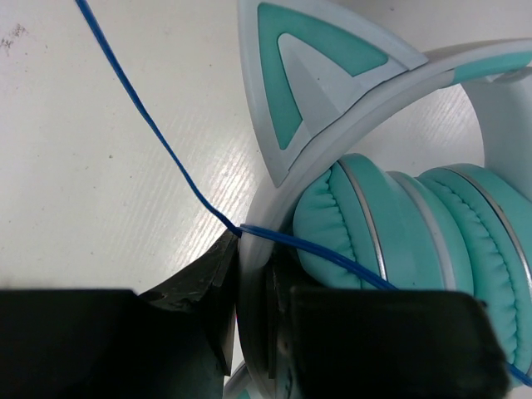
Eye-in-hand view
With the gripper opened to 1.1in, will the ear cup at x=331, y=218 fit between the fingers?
No.

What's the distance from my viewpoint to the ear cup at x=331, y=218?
Close to 3.7in.

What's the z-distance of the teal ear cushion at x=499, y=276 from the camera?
Somewhere near 3.7in.

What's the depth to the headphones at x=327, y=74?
The depth is 3.4in.

